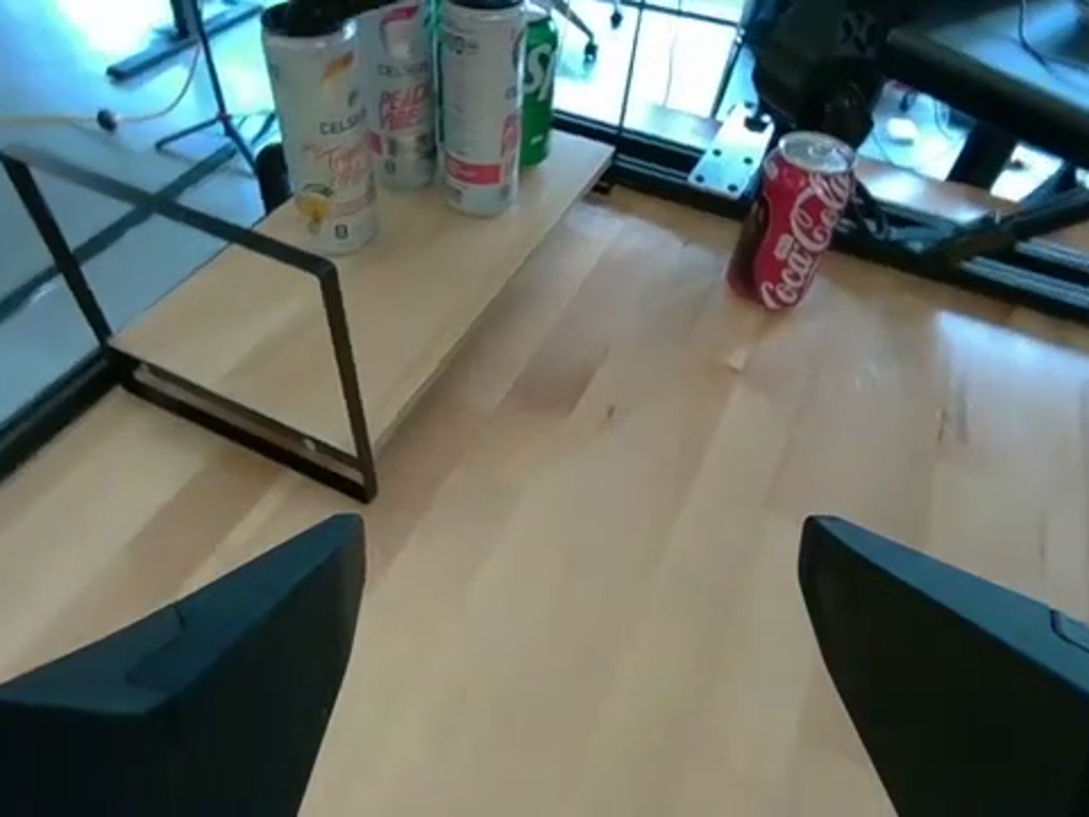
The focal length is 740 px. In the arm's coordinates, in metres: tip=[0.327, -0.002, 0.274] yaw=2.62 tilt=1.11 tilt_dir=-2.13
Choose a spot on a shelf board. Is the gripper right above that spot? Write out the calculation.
Shelf board: at (237, 332)
Where the gripper would land: below the image
Gap right in the image ≈ -0.174 m
Gap up in the image ≈ 0.306 m
Image right, in the arm's axes = (cos(yaw), sin(yaw)) = (cos(2.62), sin(2.62)) = (-0.867, 0.498)
Image up, in the arm's axes = (-sin(yaw), cos(yaw)) = (-0.498, -0.867)
Move = gap right × image right + gap up × image up = -0.174 × (-0.867, 0.498) + 0.306 × (-0.498, -0.867) = (-0.002, -0.352) m
New position = tip + move = (0.327, -0.002) + (-0.002, -0.352) = (0.325, -0.354) m
Length of the move = √((-0.002)² + (-0.352)²) = 0.352 m
Lined up (within 0.02 m)? 0.352 ≥ 0.02, so no
